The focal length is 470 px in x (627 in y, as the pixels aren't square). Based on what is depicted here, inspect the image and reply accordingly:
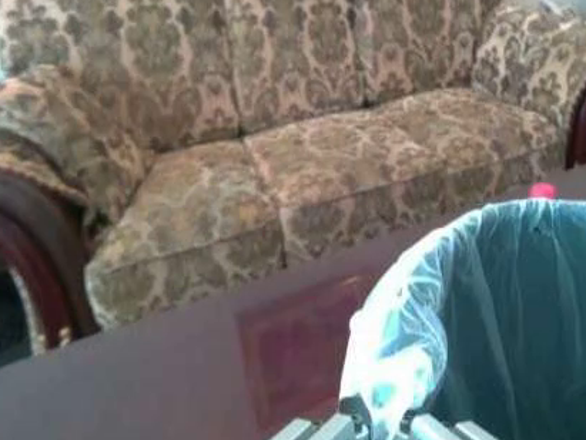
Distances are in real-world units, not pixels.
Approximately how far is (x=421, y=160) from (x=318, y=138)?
0.399 meters

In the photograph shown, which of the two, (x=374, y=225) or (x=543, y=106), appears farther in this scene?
(x=543, y=106)

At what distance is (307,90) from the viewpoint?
191.4cm

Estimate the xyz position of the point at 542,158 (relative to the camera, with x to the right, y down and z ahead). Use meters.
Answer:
(0.894, -0.168, 1.579)

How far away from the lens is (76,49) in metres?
1.700

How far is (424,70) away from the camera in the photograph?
200.3 cm

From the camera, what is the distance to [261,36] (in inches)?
73.14

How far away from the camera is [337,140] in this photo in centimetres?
167.7

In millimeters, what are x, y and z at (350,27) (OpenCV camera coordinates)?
(242, -598, 1946)

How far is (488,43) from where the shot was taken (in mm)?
2017

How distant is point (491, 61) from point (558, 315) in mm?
1922

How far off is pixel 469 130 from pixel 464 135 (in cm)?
4.1

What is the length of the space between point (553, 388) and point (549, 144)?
60.34 inches

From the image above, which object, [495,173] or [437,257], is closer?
[437,257]

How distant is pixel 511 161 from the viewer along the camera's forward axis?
1548 millimetres

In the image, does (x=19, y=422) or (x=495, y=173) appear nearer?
(x=19, y=422)

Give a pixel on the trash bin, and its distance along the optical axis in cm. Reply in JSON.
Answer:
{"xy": [573, 336], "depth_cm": 28.3}

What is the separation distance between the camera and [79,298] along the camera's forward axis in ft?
4.437
